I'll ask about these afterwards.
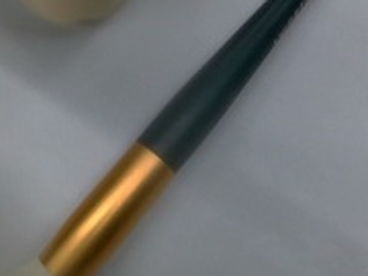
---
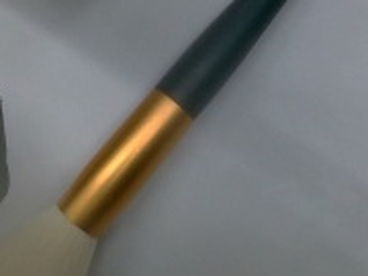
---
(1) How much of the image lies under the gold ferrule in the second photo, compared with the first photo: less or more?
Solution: More.
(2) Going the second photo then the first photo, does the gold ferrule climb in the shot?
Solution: No.
